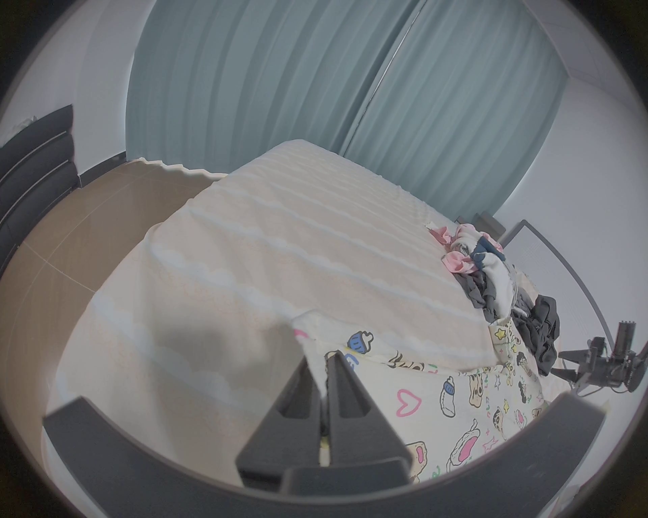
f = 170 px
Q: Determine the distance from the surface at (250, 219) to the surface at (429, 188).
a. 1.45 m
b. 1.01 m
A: a
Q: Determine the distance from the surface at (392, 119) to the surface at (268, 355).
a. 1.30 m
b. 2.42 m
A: a
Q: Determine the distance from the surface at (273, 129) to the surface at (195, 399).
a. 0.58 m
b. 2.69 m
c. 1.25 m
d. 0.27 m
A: c
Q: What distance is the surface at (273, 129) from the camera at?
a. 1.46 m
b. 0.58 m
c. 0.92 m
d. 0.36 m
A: c
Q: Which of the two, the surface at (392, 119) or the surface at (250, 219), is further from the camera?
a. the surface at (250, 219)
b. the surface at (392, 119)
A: b
